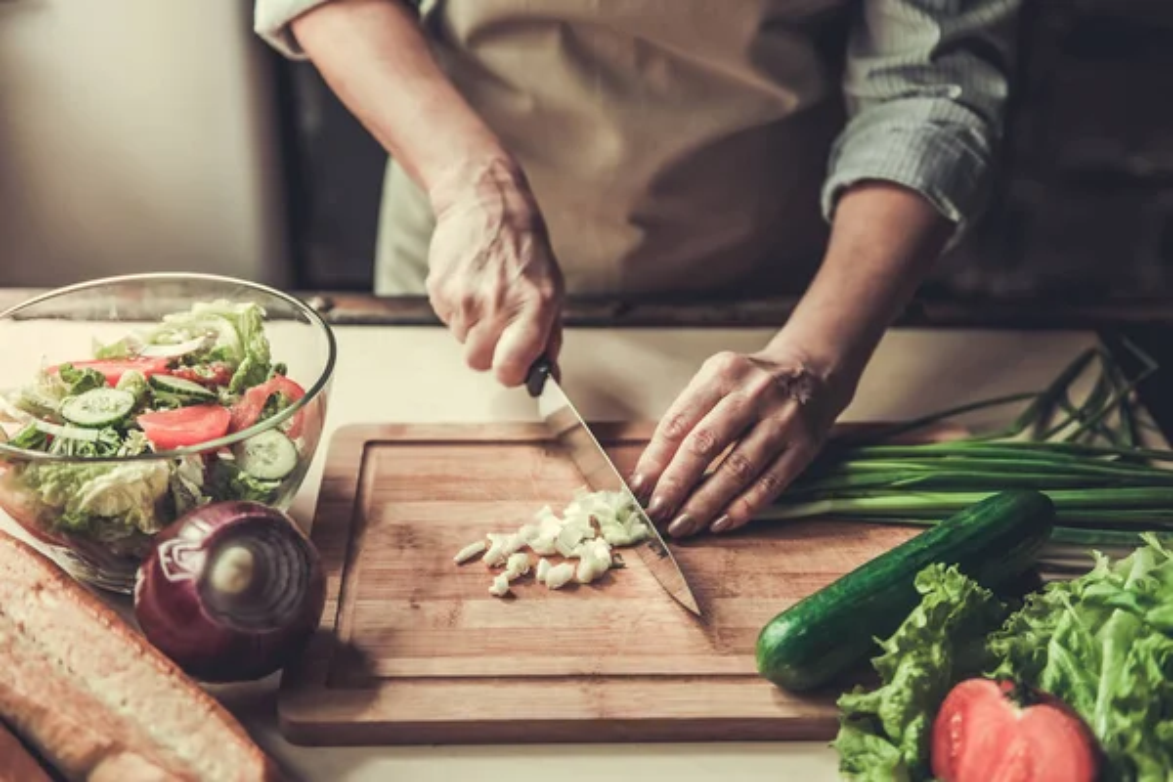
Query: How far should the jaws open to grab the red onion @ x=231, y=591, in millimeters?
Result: approx. 89 mm
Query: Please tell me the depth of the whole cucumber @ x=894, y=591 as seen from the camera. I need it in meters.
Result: approx. 1.005 m
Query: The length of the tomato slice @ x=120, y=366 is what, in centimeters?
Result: approx. 6.4 cm
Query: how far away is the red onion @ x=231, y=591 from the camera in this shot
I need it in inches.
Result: approx. 37.7 in
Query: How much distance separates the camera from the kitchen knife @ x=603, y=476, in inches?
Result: approx. 45.7 in
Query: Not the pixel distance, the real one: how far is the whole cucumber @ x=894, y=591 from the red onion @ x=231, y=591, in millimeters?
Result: approx. 338 mm
